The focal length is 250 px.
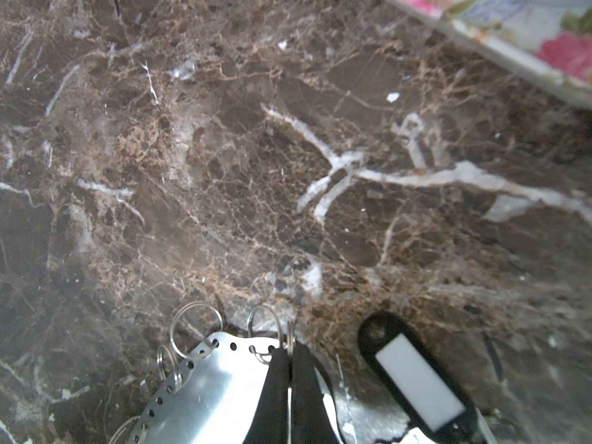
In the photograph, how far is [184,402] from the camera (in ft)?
0.418

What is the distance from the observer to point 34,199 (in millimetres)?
168

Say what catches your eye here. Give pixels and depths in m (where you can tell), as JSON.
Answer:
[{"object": "keyring", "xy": [206, 387]}, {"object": "black tag", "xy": [417, 378], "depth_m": 0.093}, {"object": "thin split ring", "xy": [289, 333]}]

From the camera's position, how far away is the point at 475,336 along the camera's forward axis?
9.0cm

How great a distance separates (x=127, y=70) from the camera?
14.2 cm

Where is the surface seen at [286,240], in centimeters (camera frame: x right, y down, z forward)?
(-0.5, 0.8, 11.2)

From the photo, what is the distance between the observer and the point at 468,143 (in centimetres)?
9.1

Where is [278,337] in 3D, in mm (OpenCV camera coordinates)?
(-8, 50, 113)

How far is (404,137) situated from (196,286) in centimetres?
11.6

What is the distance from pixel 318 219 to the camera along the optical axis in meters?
0.108

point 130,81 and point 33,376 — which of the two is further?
point 33,376

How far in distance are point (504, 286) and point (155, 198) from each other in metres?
0.161

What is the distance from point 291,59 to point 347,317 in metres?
0.109

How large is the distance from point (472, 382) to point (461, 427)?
15 millimetres

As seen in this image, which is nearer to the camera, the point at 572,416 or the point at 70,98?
the point at 572,416

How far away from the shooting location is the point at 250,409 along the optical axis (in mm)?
117

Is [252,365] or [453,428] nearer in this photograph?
[453,428]

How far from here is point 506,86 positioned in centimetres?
8.7
